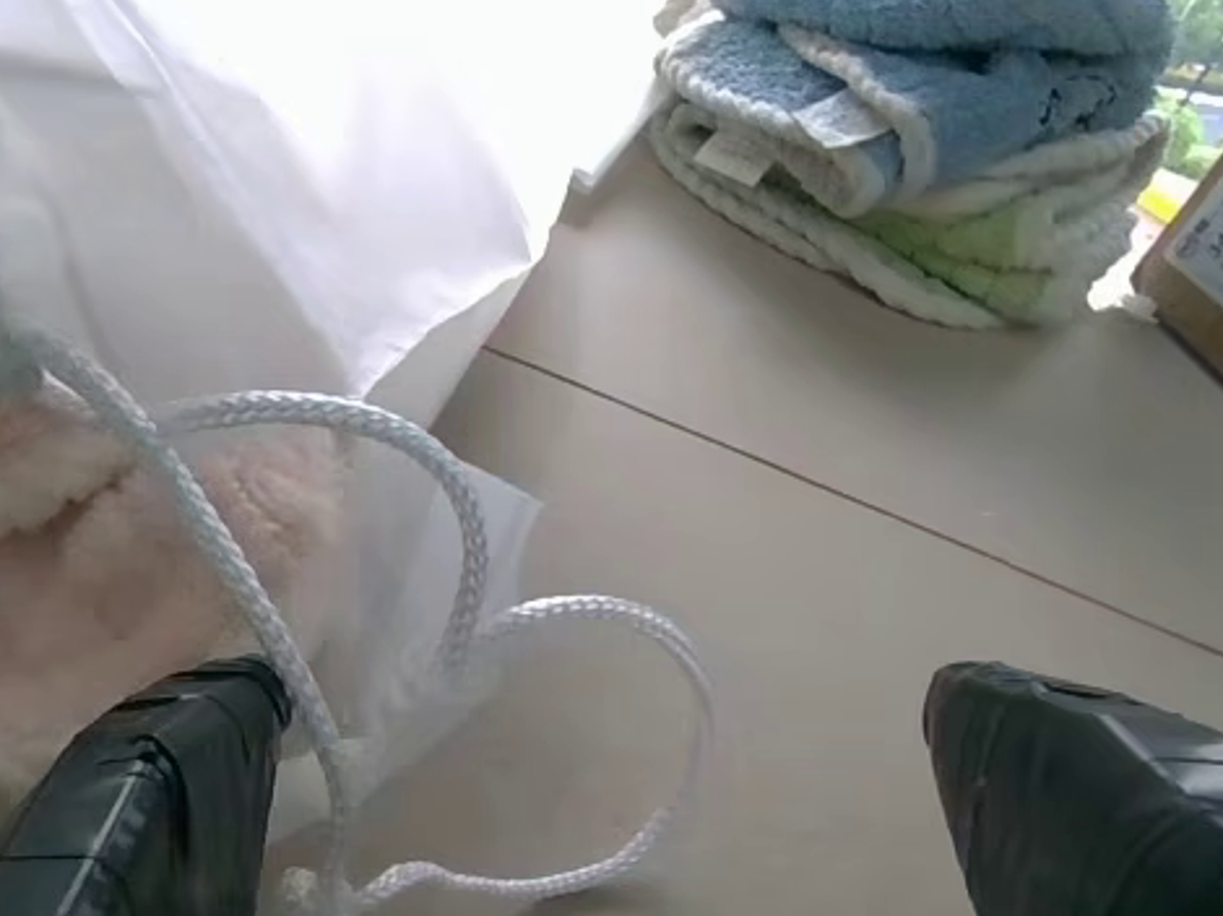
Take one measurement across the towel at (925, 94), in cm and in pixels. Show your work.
Real size ~ 14.5 cm
Opposite edges: (680, 94), (1151, 94)
Apparent size = 1151 - 680 = 471 px
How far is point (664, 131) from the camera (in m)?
0.336
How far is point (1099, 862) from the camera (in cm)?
7.1
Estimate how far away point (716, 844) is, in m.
0.149
